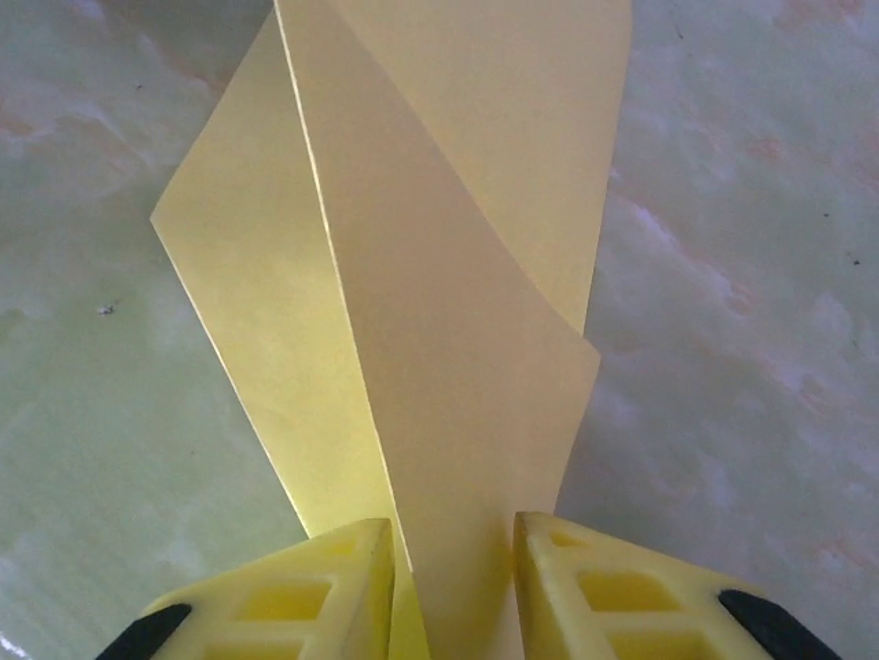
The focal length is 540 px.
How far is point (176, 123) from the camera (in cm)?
12.0
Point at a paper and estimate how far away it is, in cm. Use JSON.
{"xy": [414, 384], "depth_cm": 9.9}
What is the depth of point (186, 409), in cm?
10.1
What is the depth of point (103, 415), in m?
0.10
